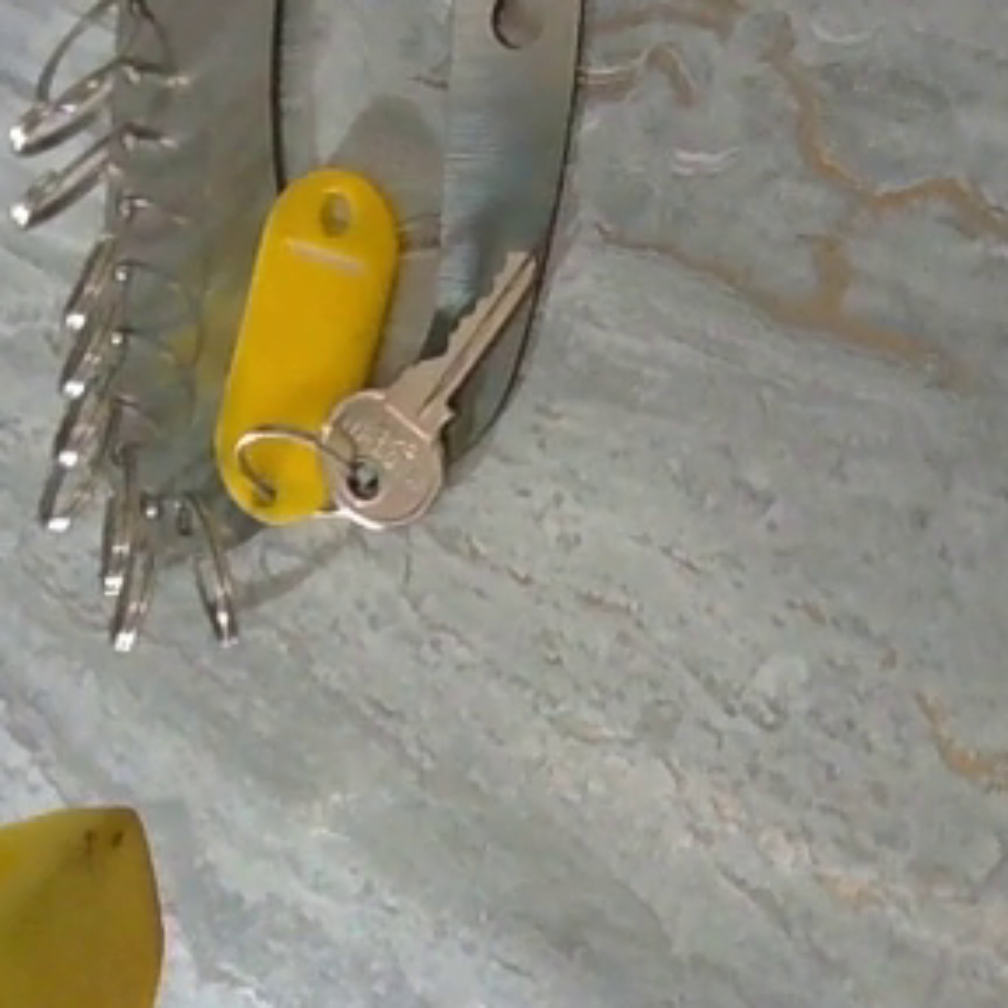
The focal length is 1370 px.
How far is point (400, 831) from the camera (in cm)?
18.1
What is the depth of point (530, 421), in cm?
17.0
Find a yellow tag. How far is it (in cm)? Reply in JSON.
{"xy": [327, 260], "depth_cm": 18.4}
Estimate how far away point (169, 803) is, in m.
0.206
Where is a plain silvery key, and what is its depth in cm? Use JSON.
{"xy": [383, 460], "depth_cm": 17.8}
